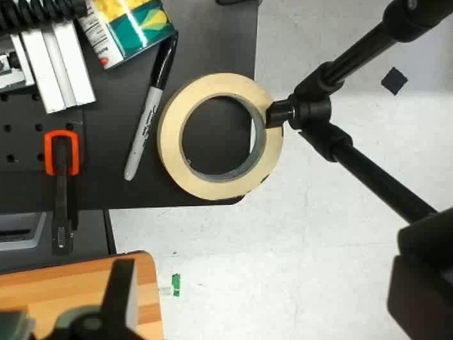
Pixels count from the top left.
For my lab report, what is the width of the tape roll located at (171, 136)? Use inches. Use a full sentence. The physical width of the tape roll located at (171, 136) comes out to 3.9 in.
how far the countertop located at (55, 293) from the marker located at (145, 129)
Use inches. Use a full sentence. The Euclidean distance from the countertop located at (55, 293) to the marker located at (145, 129) measures 12.4 in.
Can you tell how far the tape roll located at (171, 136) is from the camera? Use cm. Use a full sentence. The distance from the camera to the tape roll located at (171, 136) is 39.4 cm.
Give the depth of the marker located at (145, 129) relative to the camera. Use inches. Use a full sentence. The range from the camera to the marker located at (145, 129) is 15.5 in.
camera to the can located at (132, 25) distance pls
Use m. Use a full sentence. Looking through the camera, the can located at (132, 25) is about 0.345 m away.
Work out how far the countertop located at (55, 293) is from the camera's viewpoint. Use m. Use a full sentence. The countertop located at (55, 293) has a depth from the camera of 0.619 m.
